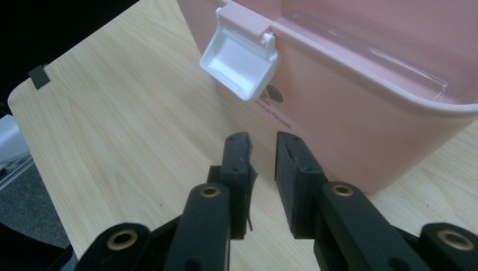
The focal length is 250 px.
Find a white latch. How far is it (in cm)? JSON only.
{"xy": [239, 59], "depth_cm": 13.9}
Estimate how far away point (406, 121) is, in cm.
9.5
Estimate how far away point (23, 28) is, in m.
0.41
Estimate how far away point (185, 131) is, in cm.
25.8
